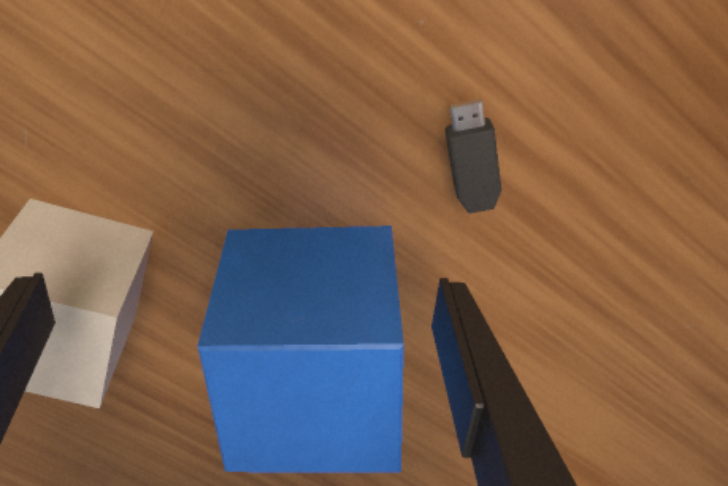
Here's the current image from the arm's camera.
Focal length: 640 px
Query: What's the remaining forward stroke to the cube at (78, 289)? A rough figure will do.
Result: about 3 cm
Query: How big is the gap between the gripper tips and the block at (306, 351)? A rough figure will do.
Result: about 3 cm
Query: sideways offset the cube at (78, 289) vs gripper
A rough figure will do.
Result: left by 5 cm
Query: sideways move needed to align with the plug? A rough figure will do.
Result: right by 6 cm
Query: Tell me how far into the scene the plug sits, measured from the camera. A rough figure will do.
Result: about 17 cm
